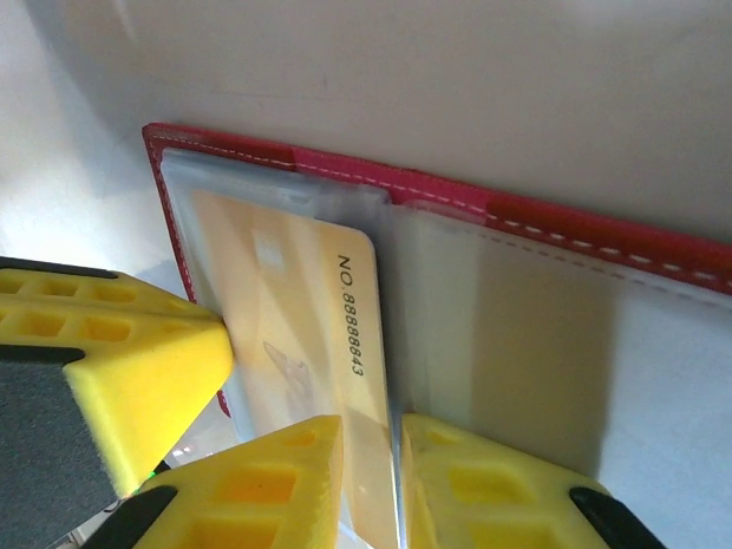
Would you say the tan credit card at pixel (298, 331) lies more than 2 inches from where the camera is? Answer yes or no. Yes.
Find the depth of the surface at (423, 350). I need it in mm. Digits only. 83
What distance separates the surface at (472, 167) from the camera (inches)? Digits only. 2.5
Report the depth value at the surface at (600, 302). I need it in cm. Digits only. 5.8
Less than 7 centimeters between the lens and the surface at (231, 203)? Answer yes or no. No.
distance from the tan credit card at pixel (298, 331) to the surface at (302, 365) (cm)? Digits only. 0.9
